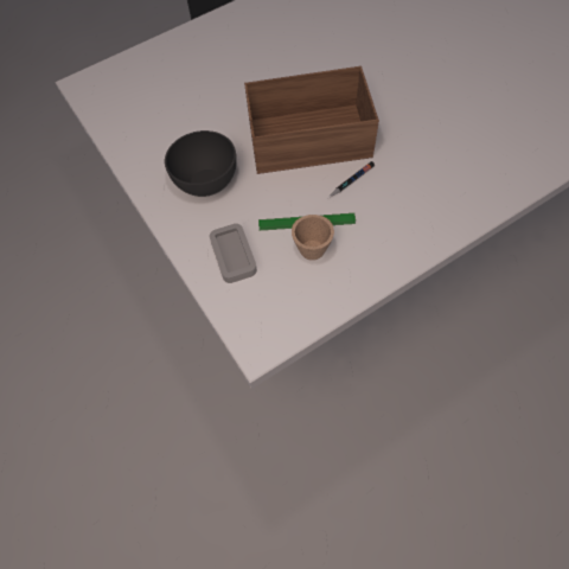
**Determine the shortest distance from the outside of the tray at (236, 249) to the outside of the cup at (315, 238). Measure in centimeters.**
6.5 cm

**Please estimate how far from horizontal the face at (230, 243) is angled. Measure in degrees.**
0°

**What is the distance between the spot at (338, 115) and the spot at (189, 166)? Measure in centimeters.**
28.4 cm

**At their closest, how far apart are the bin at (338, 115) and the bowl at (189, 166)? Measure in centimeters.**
2.8 cm

